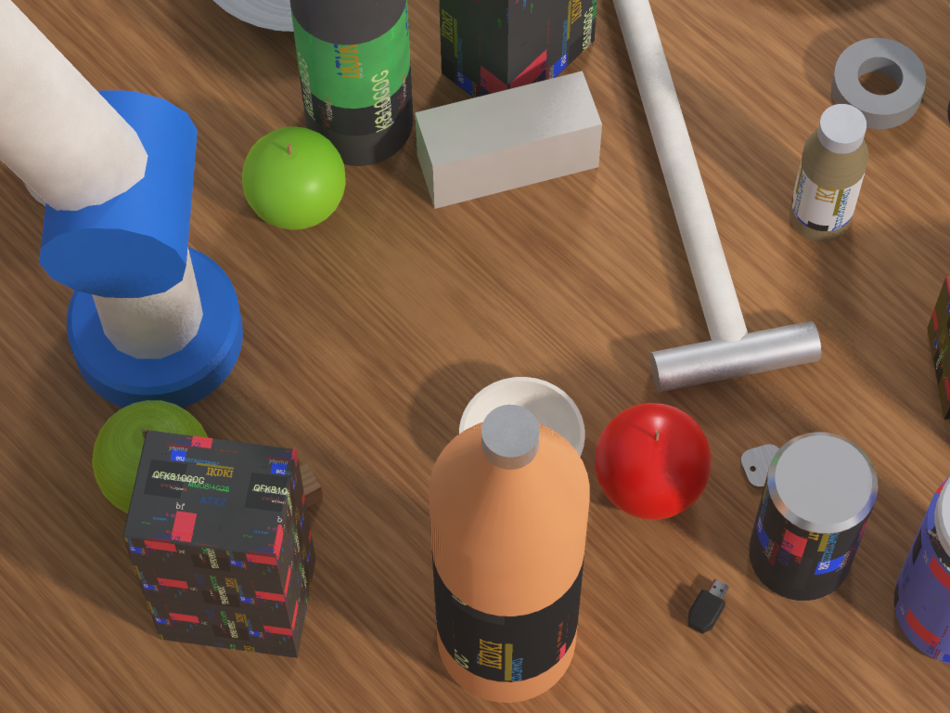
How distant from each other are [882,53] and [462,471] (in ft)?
1.893

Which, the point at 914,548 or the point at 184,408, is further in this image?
the point at 184,408

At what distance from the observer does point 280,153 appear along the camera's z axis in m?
1.585

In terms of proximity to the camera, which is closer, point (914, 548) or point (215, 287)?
point (914, 548)

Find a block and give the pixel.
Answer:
(508, 139)

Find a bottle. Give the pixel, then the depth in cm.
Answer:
(507, 554), 126.8 cm

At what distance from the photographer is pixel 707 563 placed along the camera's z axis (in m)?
1.522

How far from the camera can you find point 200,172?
165.5cm

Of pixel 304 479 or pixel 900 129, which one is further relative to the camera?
pixel 900 129

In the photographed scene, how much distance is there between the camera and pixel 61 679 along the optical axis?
4.887 ft

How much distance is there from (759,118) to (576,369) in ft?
0.781

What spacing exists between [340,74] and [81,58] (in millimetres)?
244

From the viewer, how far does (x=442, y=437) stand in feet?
5.126

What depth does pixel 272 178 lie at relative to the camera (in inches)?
62.29

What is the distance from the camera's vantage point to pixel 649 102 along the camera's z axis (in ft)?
5.423

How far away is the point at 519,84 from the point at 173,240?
1.141 feet

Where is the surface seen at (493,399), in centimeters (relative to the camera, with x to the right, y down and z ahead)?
(1.2, 2.8, 155.4)

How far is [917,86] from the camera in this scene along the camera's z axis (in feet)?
5.447

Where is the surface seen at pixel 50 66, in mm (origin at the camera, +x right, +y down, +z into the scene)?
(-233, -159, 1300)
